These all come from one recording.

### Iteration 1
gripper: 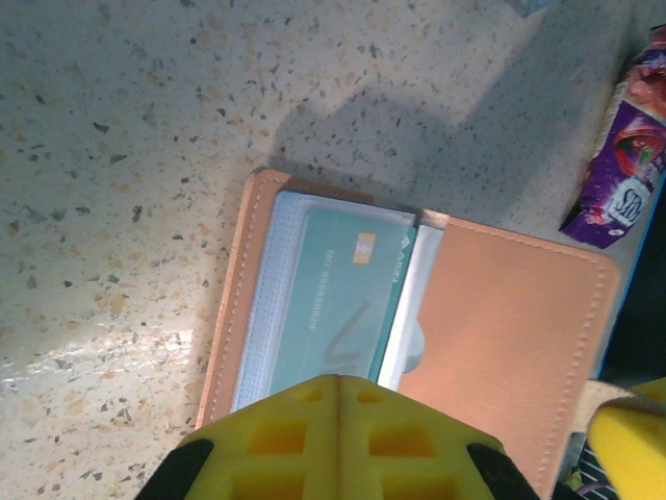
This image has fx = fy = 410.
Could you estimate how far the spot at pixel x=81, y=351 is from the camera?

Looking through the camera, the spot at pixel x=81, y=351 is about 10.3 cm away.

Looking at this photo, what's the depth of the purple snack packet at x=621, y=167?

Looking through the camera, the purple snack packet at x=621, y=167 is about 30.2 cm away.


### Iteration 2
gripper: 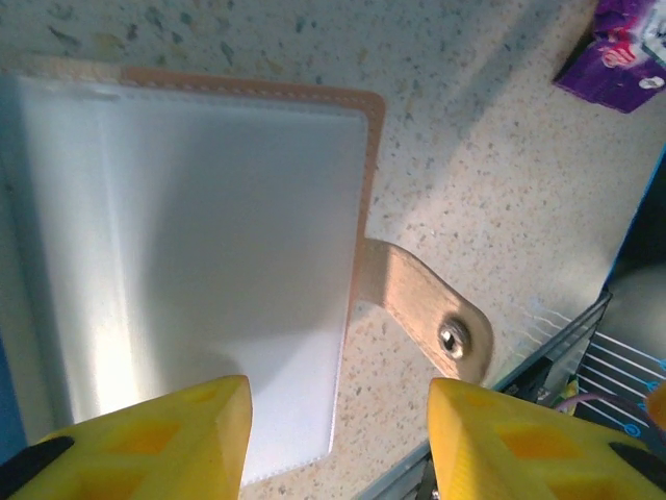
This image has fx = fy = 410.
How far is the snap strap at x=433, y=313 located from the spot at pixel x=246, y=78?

Measured in 3D, the distance from the snap strap at x=433, y=313 to the spot at pixel x=246, y=78 is 7.1 cm.

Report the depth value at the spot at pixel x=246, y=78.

Measured from the camera, the spot at pixel x=246, y=78 is 8.8 cm away.

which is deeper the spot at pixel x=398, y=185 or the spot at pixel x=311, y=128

Measured from the camera, the farther of the spot at pixel x=398, y=185 and the spot at pixel x=311, y=128 is the spot at pixel x=398, y=185.

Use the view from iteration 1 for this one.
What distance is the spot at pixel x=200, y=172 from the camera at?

The spot at pixel x=200, y=172 sits 11.2 cm from the camera.


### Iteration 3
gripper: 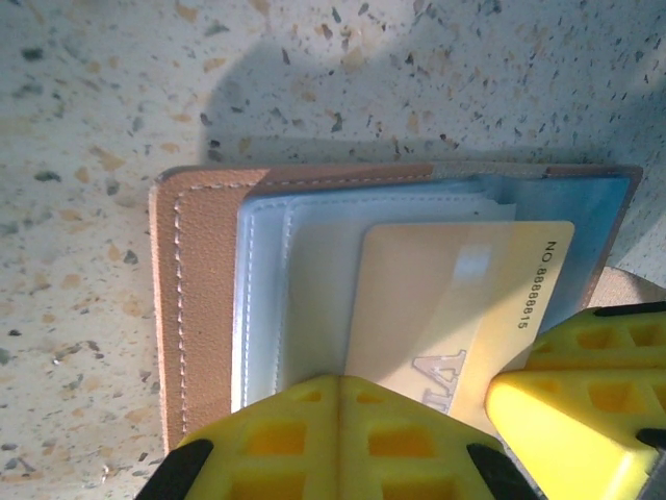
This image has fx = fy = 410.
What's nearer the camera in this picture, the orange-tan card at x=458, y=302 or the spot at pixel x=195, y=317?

Of the orange-tan card at x=458, y=302 and the spot at pixel x=195, y=317, the camera is closer to the spot at pixel x=195, y=317.

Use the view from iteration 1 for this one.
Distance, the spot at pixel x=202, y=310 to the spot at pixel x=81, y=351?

Between the spot at pixel x=202, y=310 and the spot at pixel x=81, y=351, the distance is 3.3 cm.


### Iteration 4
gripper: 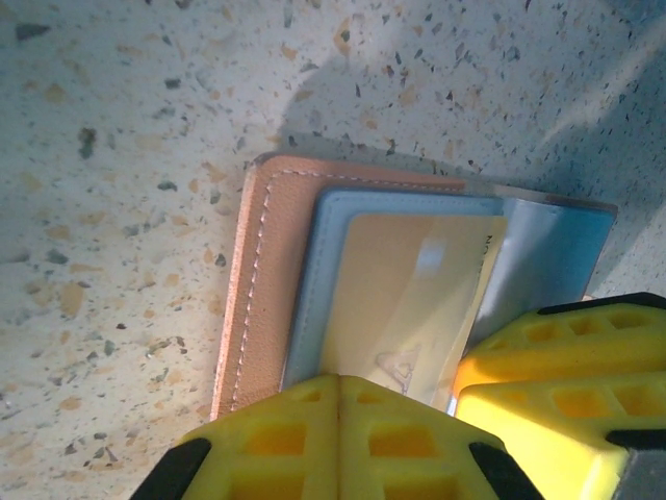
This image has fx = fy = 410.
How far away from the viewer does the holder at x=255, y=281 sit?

From where the picture was taken, the holder at x=255, y=281 is about 7.6 cm away.

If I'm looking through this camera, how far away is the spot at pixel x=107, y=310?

The distance from the camera to the spot at pixel x=107, y=310 comes out to 6.8 cm.

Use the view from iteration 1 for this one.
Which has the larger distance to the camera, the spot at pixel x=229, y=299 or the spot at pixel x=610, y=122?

Depth comparison of the spot at pixel x=229, y=299 and the spot at pixel x=610, y=122: the farther is the spot at pixel x=610, y=122.

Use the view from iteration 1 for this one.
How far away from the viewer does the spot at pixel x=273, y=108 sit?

The depth of the spot at pixel x=273, y=108 is 12.2 cm.

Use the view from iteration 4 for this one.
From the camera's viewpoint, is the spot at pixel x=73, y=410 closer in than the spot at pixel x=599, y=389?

yes

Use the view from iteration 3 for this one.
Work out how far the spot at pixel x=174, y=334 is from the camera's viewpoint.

The spot at pixel x=174, y=334 sits 7.3 cm from the camera.

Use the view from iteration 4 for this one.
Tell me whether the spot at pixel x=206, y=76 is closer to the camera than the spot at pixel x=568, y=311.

yes

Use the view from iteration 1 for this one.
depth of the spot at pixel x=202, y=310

Along the camera's viewing axis, the spot at pixel x=202, y=310 is 12.3 cm out.

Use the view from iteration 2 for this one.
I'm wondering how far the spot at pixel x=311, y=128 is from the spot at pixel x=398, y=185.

The distance of the spot at pixel x=398, y=185 from the spot at pixel x=311, y=128 is about 6.1 cm.

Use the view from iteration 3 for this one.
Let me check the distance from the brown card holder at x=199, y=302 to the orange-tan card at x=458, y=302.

The distance of the brown card holder at x=199, y=302 from the orange-tan card at x=458, y=302 is about 5.9 cm.

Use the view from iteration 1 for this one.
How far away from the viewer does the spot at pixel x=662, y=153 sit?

The camera is separated from the spot at pixel x=662, y=153 by 31.9 cm.

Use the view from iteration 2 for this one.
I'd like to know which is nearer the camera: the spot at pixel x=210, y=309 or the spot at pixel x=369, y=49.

Weighing the spot at pixel x=210, y=309 against the spot at pixel x=369, y=49 for camera distance, the nearer is the spot at pixel x=210, y=309.

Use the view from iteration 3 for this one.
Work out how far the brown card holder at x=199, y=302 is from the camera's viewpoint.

From the lens, the brown card holder at x=199, y=302 is about 7.2 cm away.

